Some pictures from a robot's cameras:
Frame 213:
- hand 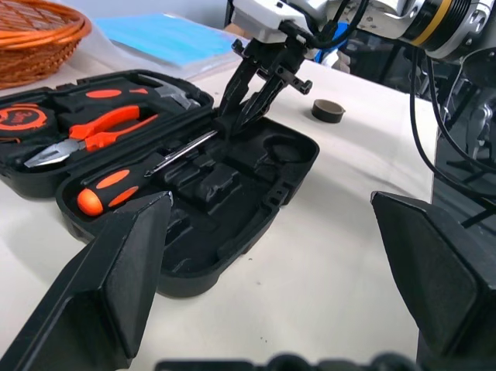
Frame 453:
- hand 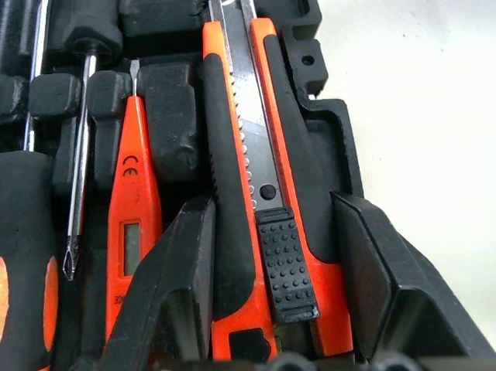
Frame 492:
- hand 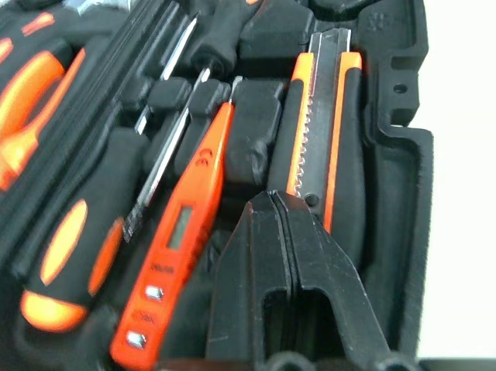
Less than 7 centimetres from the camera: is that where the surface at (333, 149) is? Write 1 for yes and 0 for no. 0
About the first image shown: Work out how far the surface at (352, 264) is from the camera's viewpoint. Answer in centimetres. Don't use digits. Twenty-five centimetres.
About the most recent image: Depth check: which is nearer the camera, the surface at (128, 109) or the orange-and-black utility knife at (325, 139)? The orange-and-black utility knife at (325, 139).
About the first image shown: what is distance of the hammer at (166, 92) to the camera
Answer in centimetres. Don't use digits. Thirty-eight centimetres.
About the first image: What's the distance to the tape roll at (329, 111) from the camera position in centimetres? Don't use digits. Forty-six centimetres.
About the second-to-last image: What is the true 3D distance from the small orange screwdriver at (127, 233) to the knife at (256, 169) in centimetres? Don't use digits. Five centimetres.
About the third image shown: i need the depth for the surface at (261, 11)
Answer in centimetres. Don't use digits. Sixteen centimetres.
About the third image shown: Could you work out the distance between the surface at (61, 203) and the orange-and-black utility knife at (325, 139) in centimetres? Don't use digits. Ten centimetres.
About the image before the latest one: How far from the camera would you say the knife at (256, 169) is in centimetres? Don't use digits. Ten centimetres.
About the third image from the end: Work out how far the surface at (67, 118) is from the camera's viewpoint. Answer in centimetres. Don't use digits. Twenty-nine centimetres.
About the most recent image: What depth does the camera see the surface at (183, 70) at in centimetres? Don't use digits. Sixteen centimetres.
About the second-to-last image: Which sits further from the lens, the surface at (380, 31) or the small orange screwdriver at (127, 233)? The surface at (380, 31).
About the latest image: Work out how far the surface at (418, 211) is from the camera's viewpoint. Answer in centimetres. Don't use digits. Nine centimetres.
